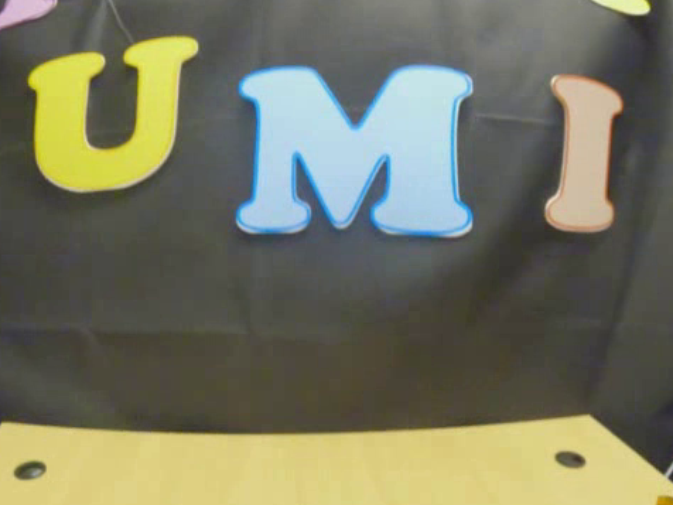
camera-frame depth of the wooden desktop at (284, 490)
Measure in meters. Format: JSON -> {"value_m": 0.529}
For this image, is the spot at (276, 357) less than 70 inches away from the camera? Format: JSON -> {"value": true}
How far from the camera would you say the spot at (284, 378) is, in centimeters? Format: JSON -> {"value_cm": 78.6}
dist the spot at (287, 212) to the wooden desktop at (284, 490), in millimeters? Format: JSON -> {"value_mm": 509}
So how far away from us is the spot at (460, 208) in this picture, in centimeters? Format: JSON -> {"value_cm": 77.6}
